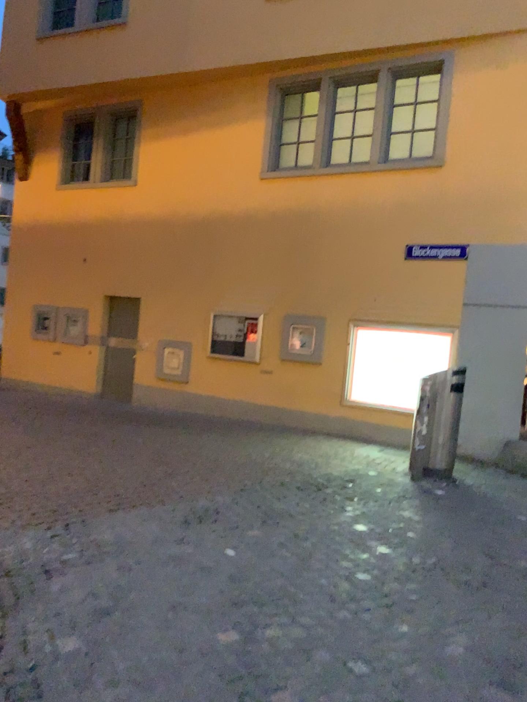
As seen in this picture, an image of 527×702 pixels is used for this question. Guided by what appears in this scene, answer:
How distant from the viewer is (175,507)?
4.40 meters

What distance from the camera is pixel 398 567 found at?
3588mm

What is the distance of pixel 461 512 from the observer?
4.98 metres

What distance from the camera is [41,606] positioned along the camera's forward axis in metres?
2.72

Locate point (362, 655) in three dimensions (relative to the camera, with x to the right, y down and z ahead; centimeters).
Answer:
(43, 135, 253)

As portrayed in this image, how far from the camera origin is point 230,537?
12.7ft

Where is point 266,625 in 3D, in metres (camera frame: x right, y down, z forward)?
(0.02, 1.31, 2.70)

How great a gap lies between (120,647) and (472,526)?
3.14 metres

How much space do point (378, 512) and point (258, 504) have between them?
3.22 feet

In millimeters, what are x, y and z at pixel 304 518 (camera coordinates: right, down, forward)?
(319, 1322, 4410)

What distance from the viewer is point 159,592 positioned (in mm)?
2963

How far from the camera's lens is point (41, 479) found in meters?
4.77

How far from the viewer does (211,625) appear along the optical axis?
267 centimetres

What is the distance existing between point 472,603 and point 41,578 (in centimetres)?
230

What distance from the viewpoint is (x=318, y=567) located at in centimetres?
347
